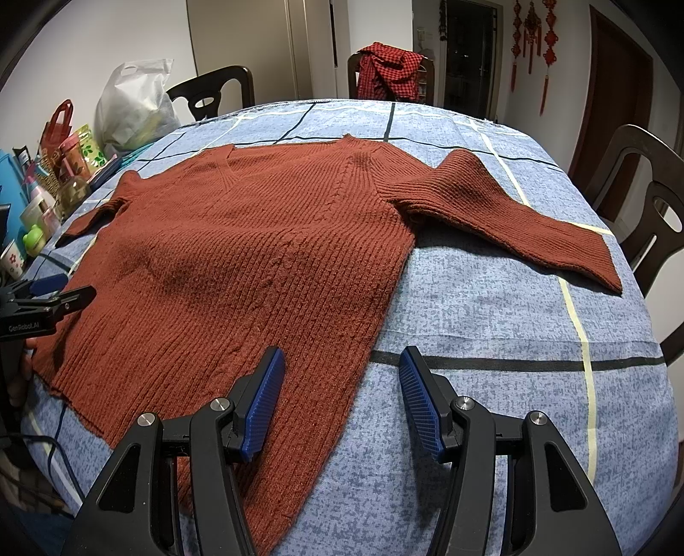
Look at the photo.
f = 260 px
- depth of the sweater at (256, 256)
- I'd say 5.8 in.
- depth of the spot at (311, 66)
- I'd say 32.6 in.
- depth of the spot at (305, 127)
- I'd say 14.9 in.
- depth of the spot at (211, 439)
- I'd say 2.4 in.
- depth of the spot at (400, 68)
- I'd say 32.6 in.
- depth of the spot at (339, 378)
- I'd say 4.5 in.
